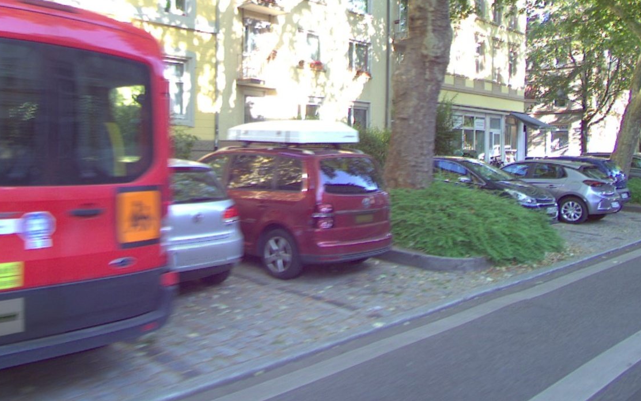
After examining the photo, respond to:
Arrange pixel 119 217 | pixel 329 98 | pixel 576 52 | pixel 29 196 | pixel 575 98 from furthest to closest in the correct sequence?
pixel 575 98
pixel 576 52
pixel 329 98
pixel 119 217
pixel 29 196

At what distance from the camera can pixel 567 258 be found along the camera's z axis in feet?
31.9

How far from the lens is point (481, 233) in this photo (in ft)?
28.7

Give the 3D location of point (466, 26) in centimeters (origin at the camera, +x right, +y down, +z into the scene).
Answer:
(839, -969, 3382)

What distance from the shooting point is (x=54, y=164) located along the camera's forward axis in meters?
3.30

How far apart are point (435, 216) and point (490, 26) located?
99.2 feet

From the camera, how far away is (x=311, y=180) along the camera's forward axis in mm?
7118

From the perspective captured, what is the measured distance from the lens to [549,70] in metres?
47.5

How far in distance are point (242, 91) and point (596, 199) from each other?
1223 centimetres

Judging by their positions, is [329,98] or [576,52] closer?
[329,98]

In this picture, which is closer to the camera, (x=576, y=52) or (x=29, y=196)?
(x=29, y=196)

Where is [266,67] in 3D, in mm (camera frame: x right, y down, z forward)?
(-2113, -5023, 22087)

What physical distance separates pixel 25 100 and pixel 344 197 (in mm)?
4550

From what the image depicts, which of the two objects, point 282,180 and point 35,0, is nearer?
point 35,0

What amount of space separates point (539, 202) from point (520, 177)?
8.15 ft

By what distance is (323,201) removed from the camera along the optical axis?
6.90m

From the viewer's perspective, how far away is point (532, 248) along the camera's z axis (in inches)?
368

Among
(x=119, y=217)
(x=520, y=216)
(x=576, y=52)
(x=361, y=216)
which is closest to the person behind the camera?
(x=119, y=217)

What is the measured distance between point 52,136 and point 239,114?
716 inches

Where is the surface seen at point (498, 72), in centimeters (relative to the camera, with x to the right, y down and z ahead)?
(1122, -788, 3783)

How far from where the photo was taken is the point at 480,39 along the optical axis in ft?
116

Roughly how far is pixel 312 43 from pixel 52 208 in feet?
73.9

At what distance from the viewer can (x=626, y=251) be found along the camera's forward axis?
35.2 feet
